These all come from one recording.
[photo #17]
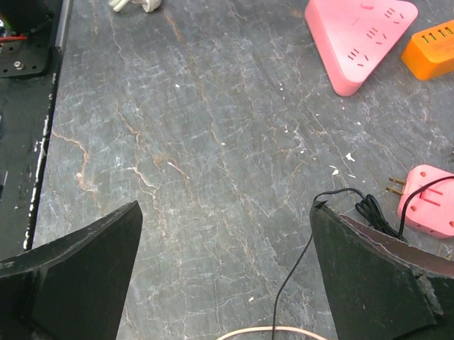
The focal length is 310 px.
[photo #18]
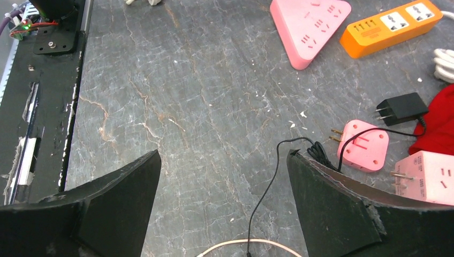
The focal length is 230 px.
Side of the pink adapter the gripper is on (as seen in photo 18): left
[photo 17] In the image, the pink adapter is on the right.
